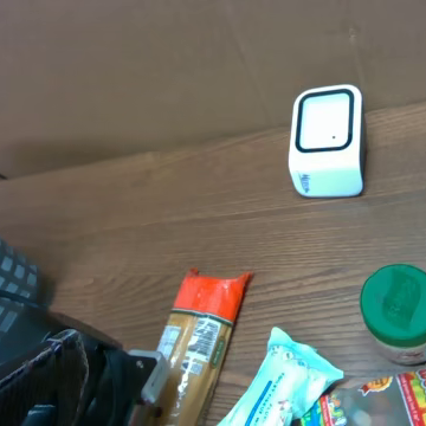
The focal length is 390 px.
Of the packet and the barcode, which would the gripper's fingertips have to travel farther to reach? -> The barcode
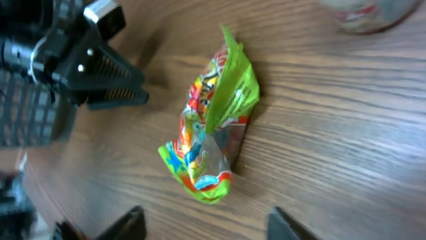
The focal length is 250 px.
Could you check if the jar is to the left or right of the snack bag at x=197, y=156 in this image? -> Right
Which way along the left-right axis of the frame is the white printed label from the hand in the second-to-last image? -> Left
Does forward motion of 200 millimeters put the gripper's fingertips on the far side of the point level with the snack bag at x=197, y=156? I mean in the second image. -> Yes
